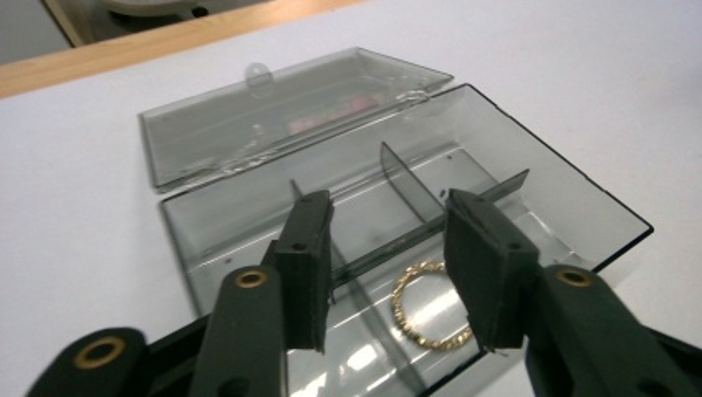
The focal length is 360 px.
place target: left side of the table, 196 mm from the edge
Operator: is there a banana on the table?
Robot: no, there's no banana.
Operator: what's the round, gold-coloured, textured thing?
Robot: bracelet
Operator: Does the camera see the spot at pixel (189, 245) at a greater distance than the spot at pixel (235, 28)?
Robot: Nope.
Operator: Tell me the distance from the camera to the box wall near (580, 177). In cm, please. Roughly is fine.
Robot: Roughly 17 cm from the viewpoint.
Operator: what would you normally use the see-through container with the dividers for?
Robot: it's for storing small items and keeping them sorted.
Operator: Camera-to-spot at pixel (674, 220) range? In cm, please. Roughly is fine.
Robot: It's roughly 21 cm from the lens.
Operator: The spot at pixel (641, 118) nearer to the lens than the spot at pixel (553, 35)?
Robot: Yep.
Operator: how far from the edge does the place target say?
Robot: the place target says 196 mm from the edge.
